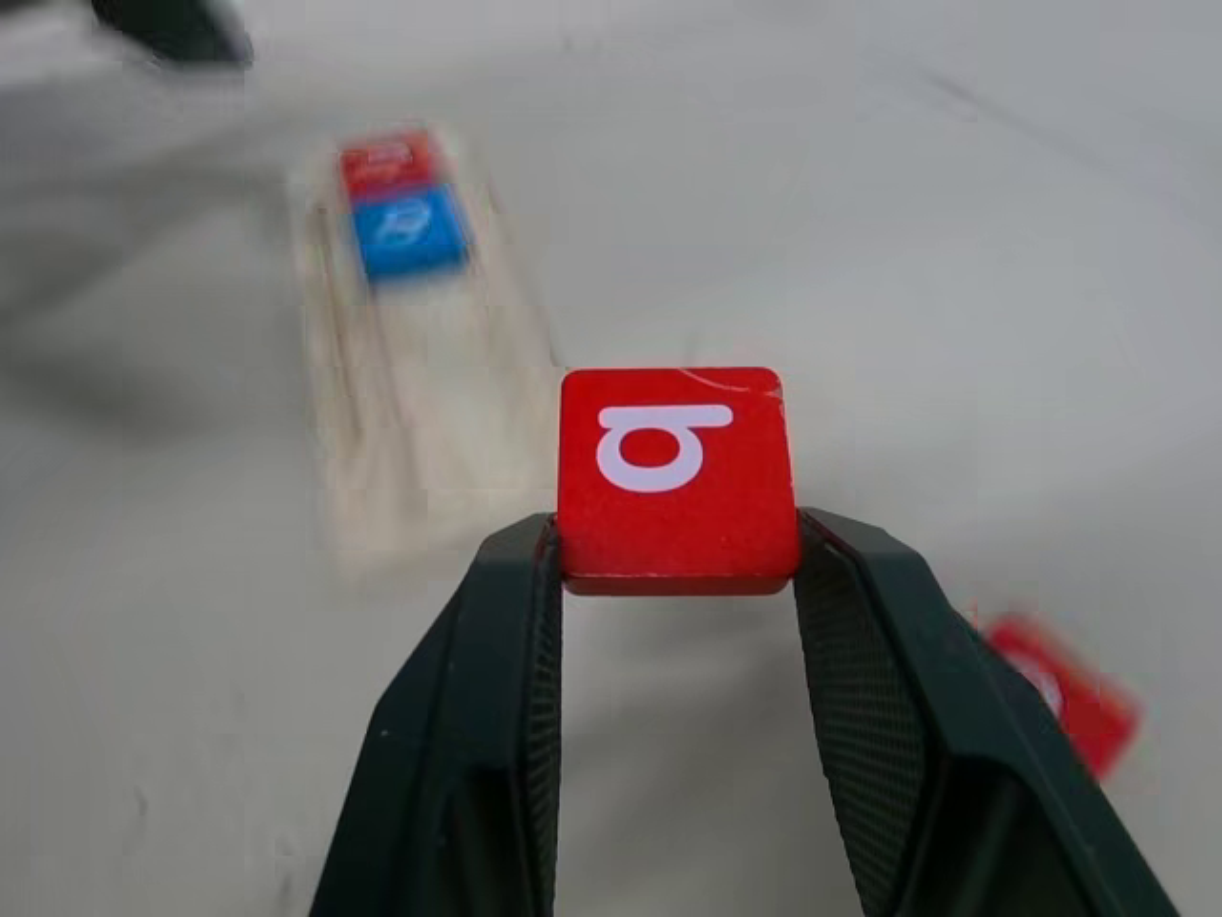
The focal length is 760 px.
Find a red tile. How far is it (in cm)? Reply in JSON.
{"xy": [396, 163], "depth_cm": 25.4}
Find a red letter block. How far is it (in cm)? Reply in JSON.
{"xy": [676, 478], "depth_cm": 9.8}
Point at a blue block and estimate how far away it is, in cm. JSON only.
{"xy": [409, 234], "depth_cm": 23.3}
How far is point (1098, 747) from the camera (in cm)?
13.8
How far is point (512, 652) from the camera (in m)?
0.068
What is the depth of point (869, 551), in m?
0.080
